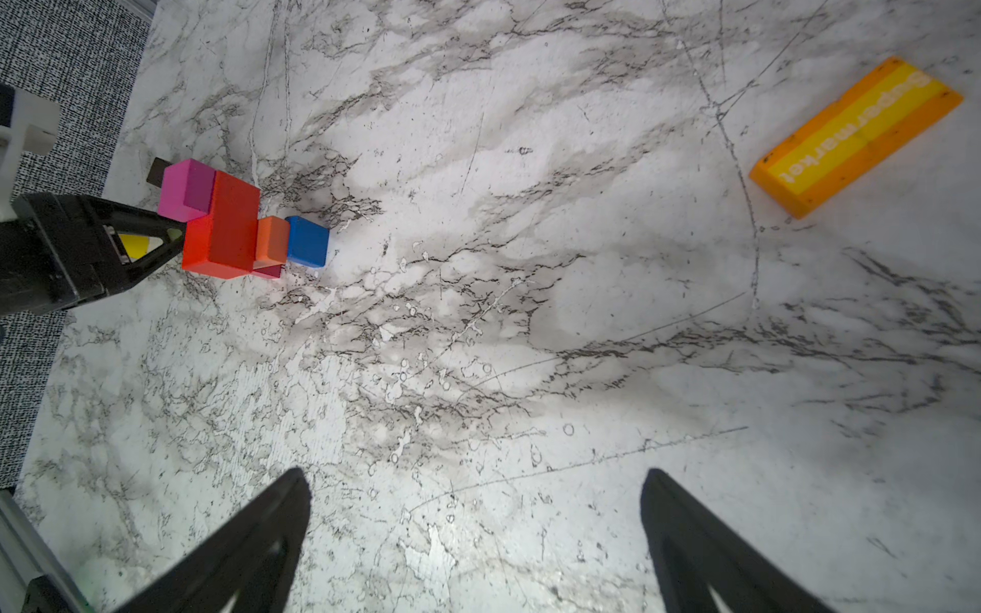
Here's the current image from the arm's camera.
Q1. Which would a lidar pulse from the camera bounce back from later: the orange-and-yellow brick at (822, 164) or the magenta block at (189, 177)?
(A) the orange-and-yellow brick
(B) the magenta block
A1. (B) the magenta block

Q2. If I add a logo on one half, which half keeps it off the orange-and-yellow brick at (822, 164), right or left?
(A) right
(B) left
A2. (B) left

Q3. In a right-to-left scan of the image, is the magenta block at (189, 177) met before or after the midpoint?
(A) after
(B) before
A3. (A) after

Q4. Rotating the image by a half turn, which half holds the blue cube at (308, 235), left or right?
(A) right
(B) left
A4. (A) right

Q5. If the robot clears objects from left to right in the image, which does it pick first, the orange-and-yellow brick at (822, 164) or the red block at (219, 239)?
(A) the orange-and-yellow brick
(B) the red block
A5. (B) the red block

Q6. If the camera's far clipping plane were pulled steadily inward, which of the orange block at (274, 228) or the orange-and-yellow brick at (822, 164) would get clipped first?
(A) the orange-and-yellow brick
(B) the orange block
A6. (B) the orange block

